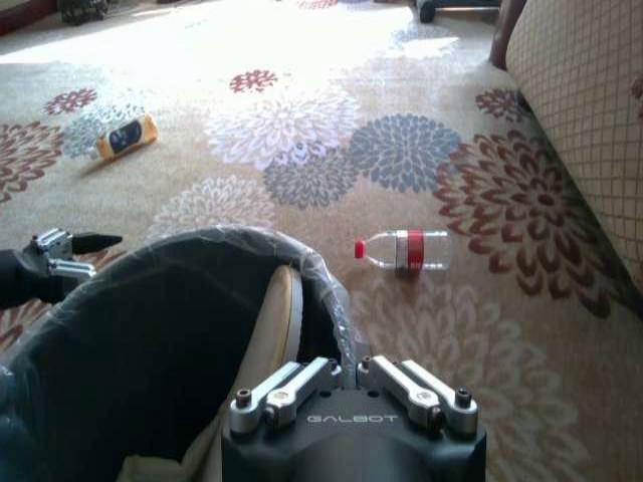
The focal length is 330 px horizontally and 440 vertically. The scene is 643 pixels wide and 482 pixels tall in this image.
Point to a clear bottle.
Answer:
[399,250]

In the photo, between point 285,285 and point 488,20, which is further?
point 488,20

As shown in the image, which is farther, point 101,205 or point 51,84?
point 51,84

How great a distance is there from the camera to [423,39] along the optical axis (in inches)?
64.30

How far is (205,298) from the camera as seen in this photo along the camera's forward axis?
0.259 metres

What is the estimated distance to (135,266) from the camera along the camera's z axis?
243mm

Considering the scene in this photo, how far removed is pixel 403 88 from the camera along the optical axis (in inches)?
50.95

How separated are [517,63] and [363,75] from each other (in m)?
0.578

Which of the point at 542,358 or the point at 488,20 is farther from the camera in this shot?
the point at 488,20

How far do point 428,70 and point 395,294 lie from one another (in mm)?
1000

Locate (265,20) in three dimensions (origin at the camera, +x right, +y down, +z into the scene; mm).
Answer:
(-368, -1059, 2014)

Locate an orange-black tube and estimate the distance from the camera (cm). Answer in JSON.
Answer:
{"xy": [126, 137], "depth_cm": 108.0}

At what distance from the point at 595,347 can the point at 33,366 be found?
0.771 m

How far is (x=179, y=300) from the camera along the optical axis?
25.6 cm

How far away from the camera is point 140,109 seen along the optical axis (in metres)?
1.328

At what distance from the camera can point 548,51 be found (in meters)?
0.917

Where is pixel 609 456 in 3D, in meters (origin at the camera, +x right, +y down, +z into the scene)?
(0.417, 0.228, 0.483)

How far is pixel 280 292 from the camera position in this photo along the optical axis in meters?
0.206

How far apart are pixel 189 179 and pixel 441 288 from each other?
759mm
